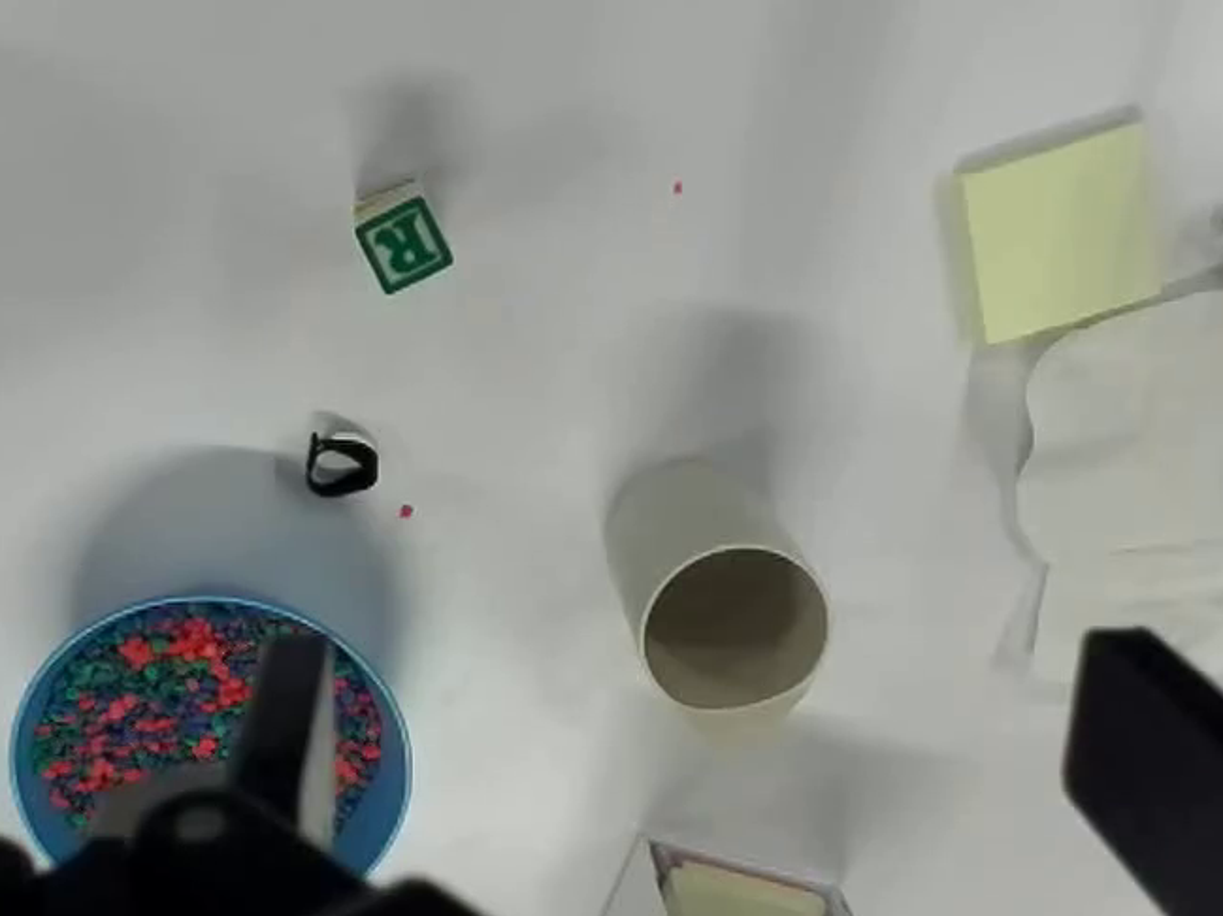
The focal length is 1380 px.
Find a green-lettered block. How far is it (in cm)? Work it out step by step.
Location: (404, 247)
Opposite edges: (380, 193), (419, 280)
Size in pixels = √((419 − 380)² + (280 − 193)²) = 95 px
Actual size ≈ 3.7 cm
Distance = focal length × actual size ÷ size in pixels = 1380 × 3.7 ÷ 95 = 53.7 cm
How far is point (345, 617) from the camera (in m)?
0.666
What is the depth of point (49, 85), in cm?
56.5
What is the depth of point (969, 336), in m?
0.620
